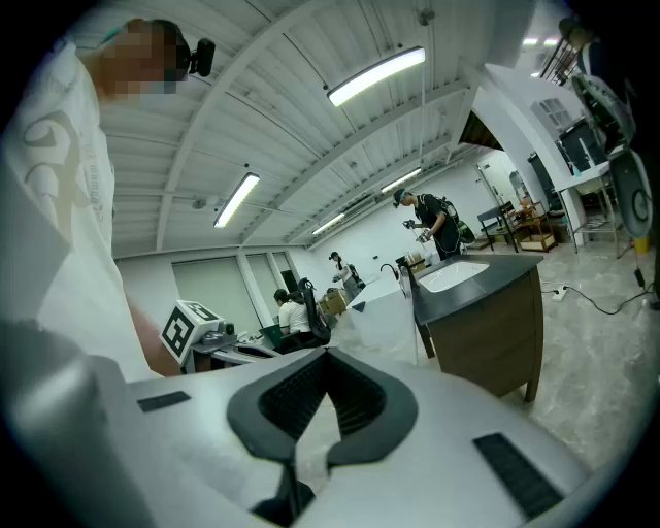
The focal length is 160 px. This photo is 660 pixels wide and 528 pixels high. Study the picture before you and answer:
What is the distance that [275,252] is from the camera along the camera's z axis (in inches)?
181.93

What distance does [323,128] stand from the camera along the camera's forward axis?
5.680 feet

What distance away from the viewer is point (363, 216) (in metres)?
4.677

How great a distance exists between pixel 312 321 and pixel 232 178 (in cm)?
228.5

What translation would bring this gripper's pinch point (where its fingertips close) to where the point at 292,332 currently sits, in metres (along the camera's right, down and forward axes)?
(-0.434, 0.676, 1.635)

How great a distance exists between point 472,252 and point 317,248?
501.3 cm

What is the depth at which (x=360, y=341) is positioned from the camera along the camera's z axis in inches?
83.13

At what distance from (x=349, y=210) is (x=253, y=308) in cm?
380.7

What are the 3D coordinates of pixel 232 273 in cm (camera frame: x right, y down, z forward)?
(-231.7, 7.3, 336.9)

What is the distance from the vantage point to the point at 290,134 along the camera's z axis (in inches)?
64.37

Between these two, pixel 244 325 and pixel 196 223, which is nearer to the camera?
pixel 196 223

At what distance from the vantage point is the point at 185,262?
2.511 m

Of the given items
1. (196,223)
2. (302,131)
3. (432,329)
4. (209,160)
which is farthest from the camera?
(196,223)

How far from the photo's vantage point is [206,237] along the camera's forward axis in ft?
9.040

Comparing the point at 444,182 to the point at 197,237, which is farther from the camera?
the point at 444,182

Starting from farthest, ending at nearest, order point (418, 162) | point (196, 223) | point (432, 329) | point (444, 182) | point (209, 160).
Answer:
point (444, 182)
point (418, 162)
point (196, 223)
point (209, 160)
point (432, 329)

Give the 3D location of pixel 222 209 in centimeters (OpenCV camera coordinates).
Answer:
(-159.7, -90.5, 196.4)

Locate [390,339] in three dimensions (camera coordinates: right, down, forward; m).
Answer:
(0.729, 0.833, 1.724)

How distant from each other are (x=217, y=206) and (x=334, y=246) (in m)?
3.991

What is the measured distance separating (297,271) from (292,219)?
170.7 centimetres

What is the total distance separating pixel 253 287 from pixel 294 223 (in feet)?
6.634

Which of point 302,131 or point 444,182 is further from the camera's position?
point 444,182

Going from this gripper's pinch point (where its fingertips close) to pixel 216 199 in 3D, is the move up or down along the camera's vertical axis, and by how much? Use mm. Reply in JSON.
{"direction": "up", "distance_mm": 1010}

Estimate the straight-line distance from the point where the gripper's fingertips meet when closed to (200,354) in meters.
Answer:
0.168

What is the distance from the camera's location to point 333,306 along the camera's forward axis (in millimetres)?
4480

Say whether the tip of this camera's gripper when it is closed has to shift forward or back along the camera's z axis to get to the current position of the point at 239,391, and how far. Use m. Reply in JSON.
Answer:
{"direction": "back", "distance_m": 0.053}

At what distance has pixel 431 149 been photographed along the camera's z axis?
2.734 meters
